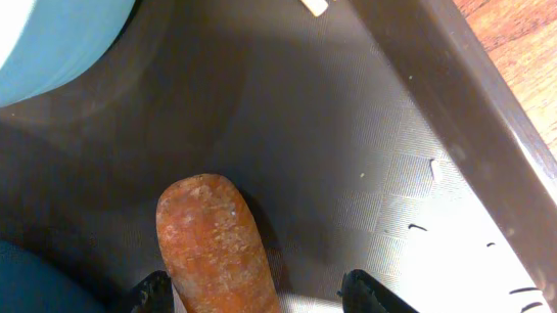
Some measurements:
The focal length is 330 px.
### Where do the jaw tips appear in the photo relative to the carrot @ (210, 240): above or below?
Below

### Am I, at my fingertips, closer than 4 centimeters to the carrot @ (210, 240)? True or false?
True

